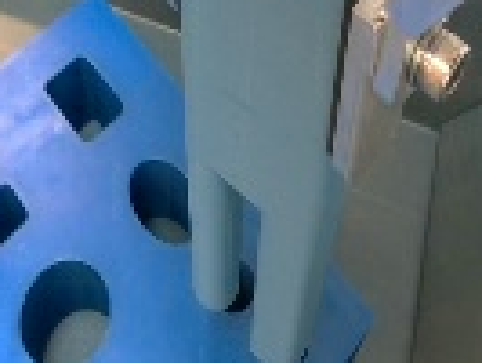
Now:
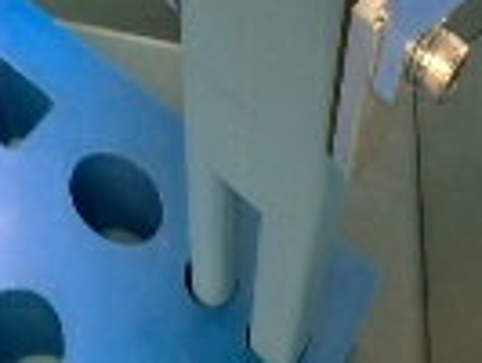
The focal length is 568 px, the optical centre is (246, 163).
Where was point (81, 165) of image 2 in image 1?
[141, 166]
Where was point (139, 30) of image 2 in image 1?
hidden
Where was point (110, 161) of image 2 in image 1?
[164, 167]
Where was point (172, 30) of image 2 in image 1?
hidden
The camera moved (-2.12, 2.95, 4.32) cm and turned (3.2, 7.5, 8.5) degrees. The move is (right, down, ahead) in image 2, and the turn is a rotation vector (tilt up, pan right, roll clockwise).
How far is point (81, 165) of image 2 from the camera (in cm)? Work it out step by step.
Same point in image 1: (141, 166)
Lens distortion: small
Corrected for the turn = (141, 166) rotated by (-3.2, -7.5, -8.5) degrees = (66, 220)
Shift in y = 220 − 165 = 55 px
Pixels from centre = 220 − 163 = 57 px
Depth = (focal length × move down − pixels from centre × move ahead) ÷ shift = (568 × 2.95 − 57 × 4.32) ÷ 55 = (1675.6 − 246.24) ÷ 55 = 1429.36 ÷ 55 = 26.0 cm
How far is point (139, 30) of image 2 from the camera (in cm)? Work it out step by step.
Same point in image 1: hidden, so can't triangulate
Depth by eye ≈ 37.4 cm
